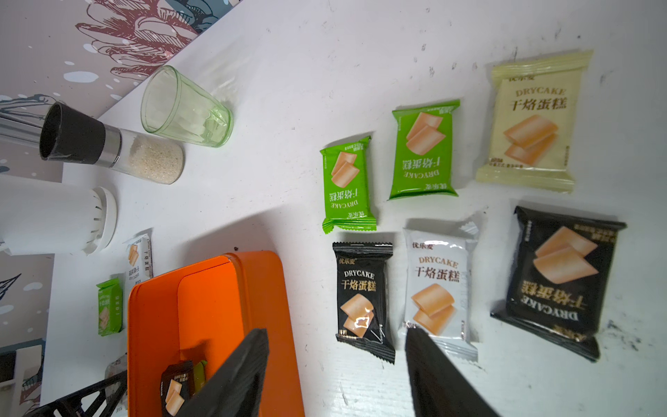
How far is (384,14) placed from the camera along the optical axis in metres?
0.237

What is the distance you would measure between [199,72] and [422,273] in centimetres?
41.5

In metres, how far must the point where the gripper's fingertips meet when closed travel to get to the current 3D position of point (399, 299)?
0.119

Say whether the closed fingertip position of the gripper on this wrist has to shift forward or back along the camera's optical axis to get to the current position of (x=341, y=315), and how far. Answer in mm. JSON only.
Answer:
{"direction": "forward", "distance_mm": 110}

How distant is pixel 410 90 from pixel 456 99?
40mm

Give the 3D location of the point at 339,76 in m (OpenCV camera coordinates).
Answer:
(0.007, -0.131, 0.252)

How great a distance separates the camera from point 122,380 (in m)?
0.323

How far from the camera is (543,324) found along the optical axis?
145mm

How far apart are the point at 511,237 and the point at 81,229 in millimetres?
592

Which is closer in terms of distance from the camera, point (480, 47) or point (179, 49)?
point (480, 47)

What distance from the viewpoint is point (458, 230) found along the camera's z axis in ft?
0.594

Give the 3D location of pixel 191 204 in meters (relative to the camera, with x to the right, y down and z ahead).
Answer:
(-0.205, -0.003, 0.338)

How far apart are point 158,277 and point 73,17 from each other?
0.427m

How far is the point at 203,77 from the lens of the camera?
1.184 feet

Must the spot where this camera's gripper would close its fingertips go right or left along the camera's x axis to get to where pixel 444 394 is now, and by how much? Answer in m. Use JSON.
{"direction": "right", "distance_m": 0.029}

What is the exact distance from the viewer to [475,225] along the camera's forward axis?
0.592 feet

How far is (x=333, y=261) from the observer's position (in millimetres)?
230

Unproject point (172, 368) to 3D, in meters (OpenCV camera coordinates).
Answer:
(-0.193, 0.181, 0.279)

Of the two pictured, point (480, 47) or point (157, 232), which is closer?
point (480, 47)

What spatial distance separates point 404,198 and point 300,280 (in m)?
0.130

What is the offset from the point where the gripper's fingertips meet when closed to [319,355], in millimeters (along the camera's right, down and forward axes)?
(-13, 83, 129)

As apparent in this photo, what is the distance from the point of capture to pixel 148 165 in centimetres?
32.0

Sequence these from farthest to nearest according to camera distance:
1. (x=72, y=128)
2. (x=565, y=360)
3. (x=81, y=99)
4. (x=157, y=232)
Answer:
(x=81, y=99)
(x=157, y=232)
(x=72, y=128)
(x=565, y=360)

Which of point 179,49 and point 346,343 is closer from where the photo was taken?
point 346,343

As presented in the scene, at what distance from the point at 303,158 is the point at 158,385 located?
0.992 feet

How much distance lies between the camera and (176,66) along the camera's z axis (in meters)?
0.399

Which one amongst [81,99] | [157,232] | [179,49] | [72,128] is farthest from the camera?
[81,99]
